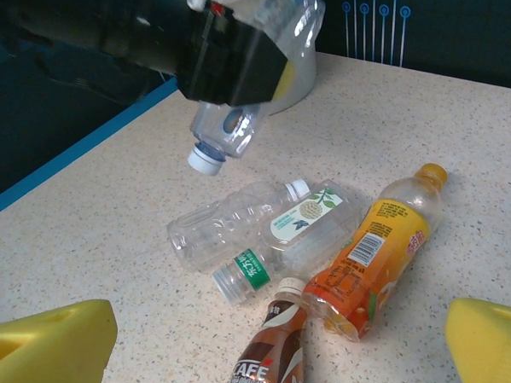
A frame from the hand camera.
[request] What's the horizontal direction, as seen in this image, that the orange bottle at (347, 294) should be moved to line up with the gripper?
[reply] Left.
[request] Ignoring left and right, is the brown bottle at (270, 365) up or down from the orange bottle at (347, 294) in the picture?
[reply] Down.
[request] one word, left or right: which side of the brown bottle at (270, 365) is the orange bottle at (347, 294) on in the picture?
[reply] Right.
